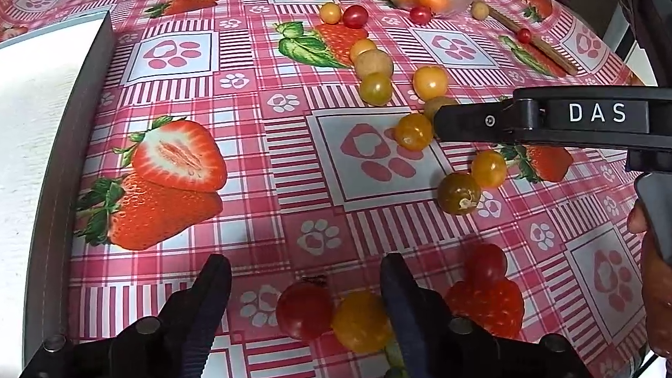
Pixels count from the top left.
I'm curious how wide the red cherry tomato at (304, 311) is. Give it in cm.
2.2 cm
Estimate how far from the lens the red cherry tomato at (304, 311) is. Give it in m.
0.113 m
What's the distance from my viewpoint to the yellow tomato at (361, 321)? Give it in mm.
109 mm
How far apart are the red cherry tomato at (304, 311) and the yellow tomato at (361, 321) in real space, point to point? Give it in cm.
2.1 cm
